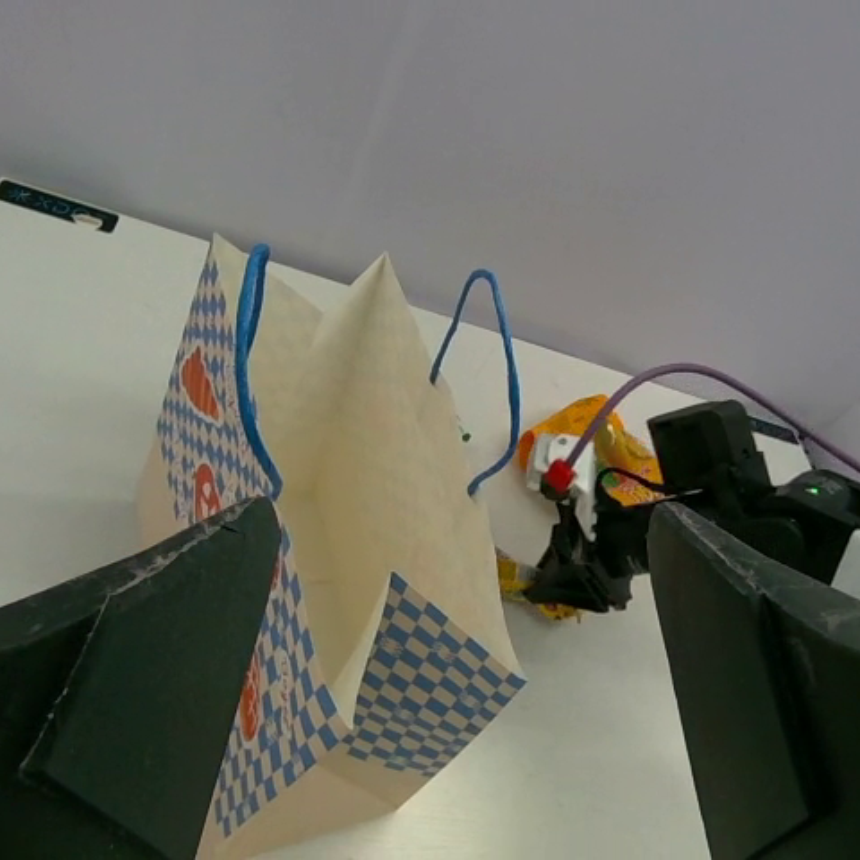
To bring the tool in line with the bag at pixel (384, 663), nudge it left.
Seen from the camera, the bag at pixel (384, 663) lies at a depth of 0.34 metres.
